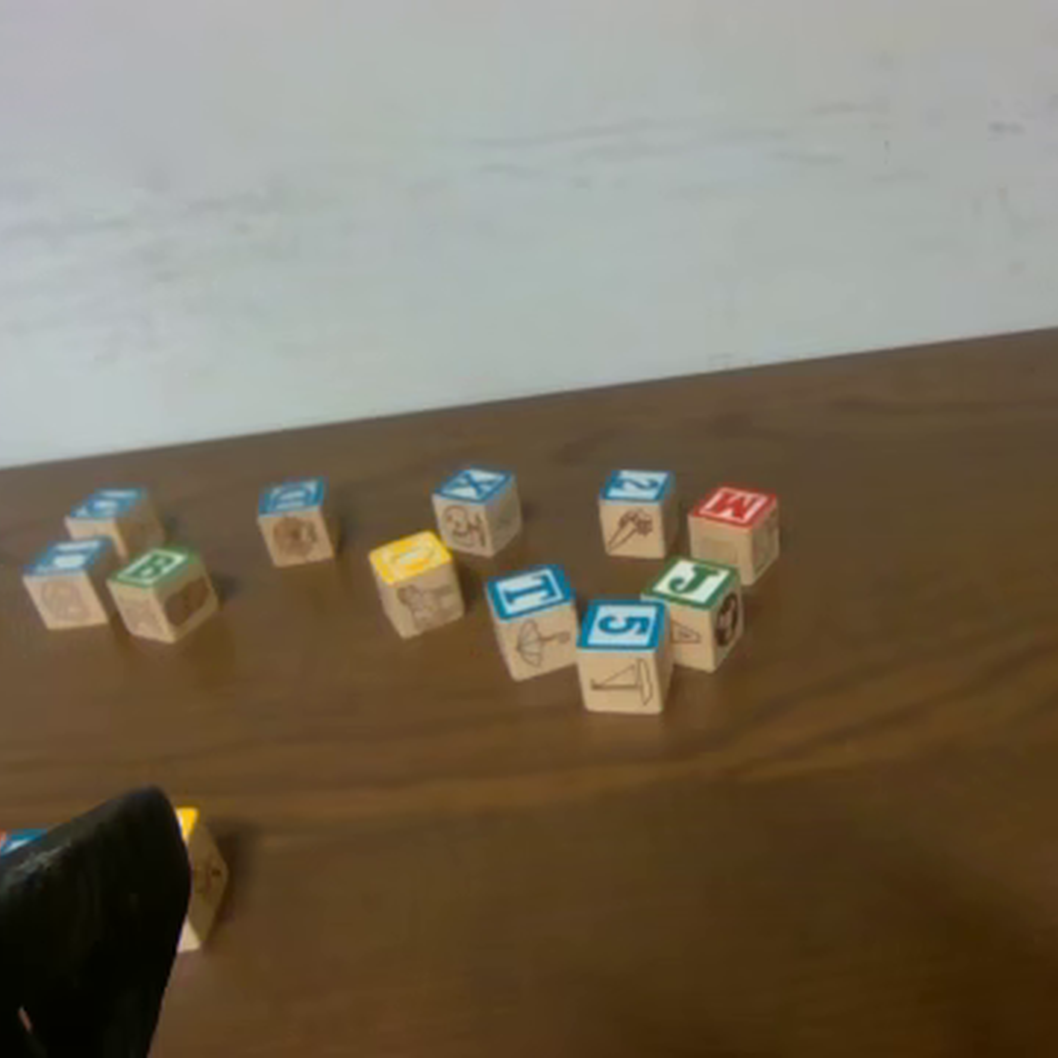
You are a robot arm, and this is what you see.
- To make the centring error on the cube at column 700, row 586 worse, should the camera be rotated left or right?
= left
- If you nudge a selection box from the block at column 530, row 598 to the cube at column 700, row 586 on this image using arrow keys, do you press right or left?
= right
